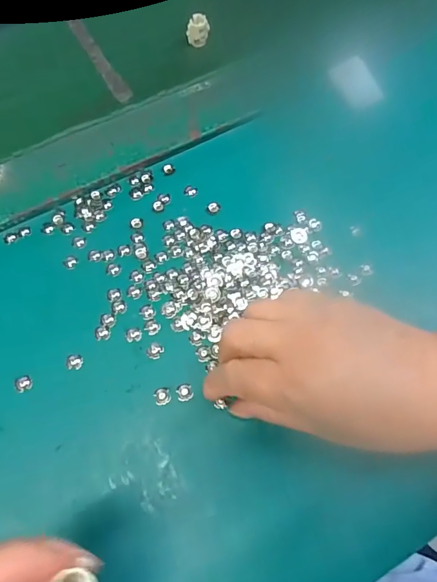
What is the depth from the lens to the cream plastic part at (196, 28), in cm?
36.8
